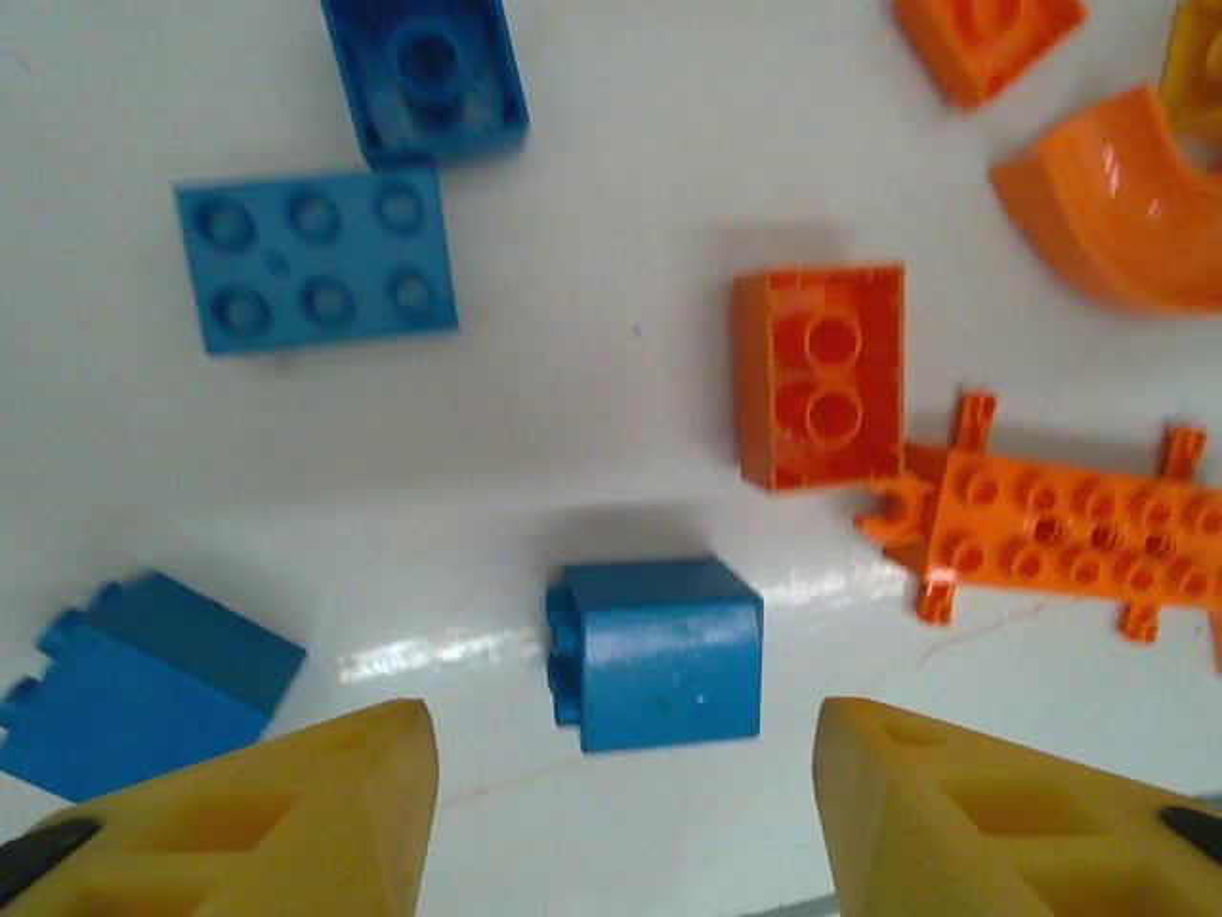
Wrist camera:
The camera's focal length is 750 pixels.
A list of the two items meant to run from left to right was accidentally written right to left. Which item heads that mistaken list, the small blue brick at pixel 111,717 or the blue lego at pixel 655,663?
Answer: The blue lego
To push the small blue brick at pixel 111,717 out of the shot without it ever being centred, should the camera turn left or right?
Answer: Right
In the picture, is moving to the orange brick at pixel 821,329 from the centre a move towards or away from the right edge?
Answer: Towards
